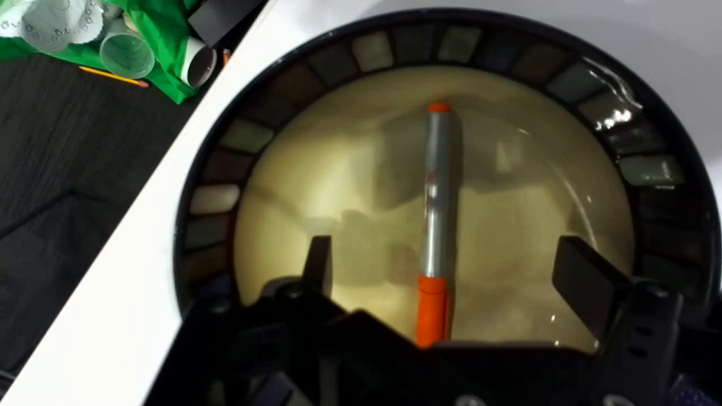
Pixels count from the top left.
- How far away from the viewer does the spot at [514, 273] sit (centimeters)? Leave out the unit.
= 20.3
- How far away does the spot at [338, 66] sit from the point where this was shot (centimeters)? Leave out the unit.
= 14.5
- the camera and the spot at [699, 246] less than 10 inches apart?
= yes
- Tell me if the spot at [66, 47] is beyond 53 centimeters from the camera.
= yes
